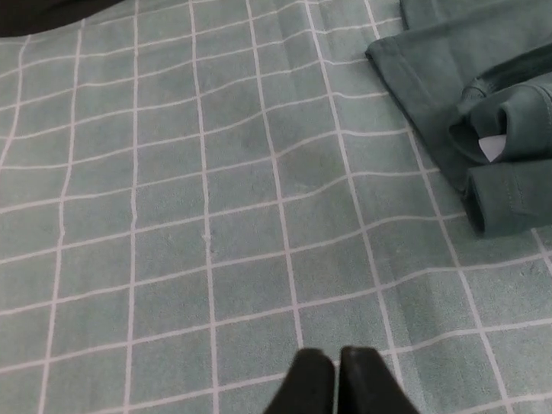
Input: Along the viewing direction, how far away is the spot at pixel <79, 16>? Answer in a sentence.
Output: The estimated depth of the spot at pixel <79, 16> from the camera is 606 mm.
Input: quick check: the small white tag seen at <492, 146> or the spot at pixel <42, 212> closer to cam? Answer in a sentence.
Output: Weighing the small white tag seen at <492, 146> against the spot at pixel <42, 212> for camera distance, the nearer is the small white tag seen at <492, 146>.
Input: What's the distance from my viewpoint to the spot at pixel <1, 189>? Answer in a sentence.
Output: The range from the camera to the spot at pixel <1, 189> is 487 mm.
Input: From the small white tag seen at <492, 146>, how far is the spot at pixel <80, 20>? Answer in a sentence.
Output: The real-world distance between the small white tag seen at <492, 146> and the spot at pixel <80, 20> is approximately 390 mm.
